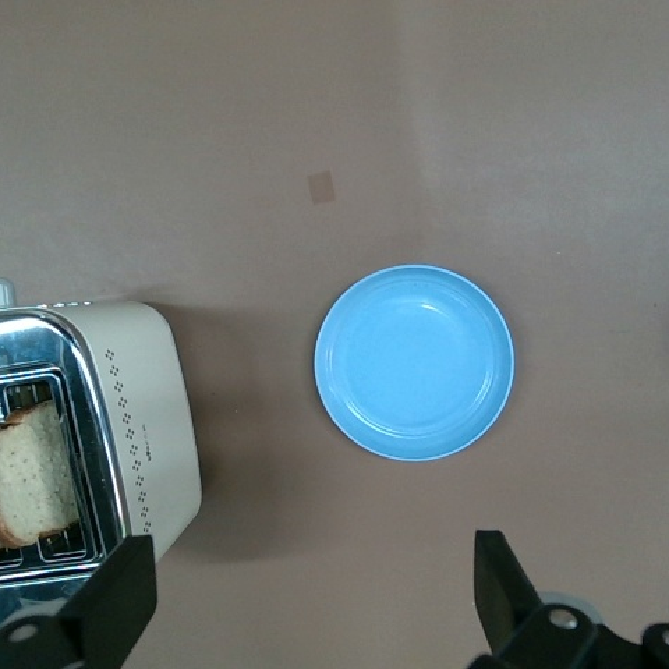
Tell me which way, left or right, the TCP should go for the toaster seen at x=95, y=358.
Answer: Left, that's it.
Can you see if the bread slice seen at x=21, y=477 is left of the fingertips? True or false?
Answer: True
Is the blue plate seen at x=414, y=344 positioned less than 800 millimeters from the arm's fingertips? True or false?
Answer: True
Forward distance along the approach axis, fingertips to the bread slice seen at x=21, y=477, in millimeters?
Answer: Looks like 222 millimeters.
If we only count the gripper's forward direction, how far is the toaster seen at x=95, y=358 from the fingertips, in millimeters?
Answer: Looks like 247 millimeters.
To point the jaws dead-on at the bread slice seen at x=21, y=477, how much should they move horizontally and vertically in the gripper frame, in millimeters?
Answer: It's 232 millimeters to the left and 57 millimeters down.
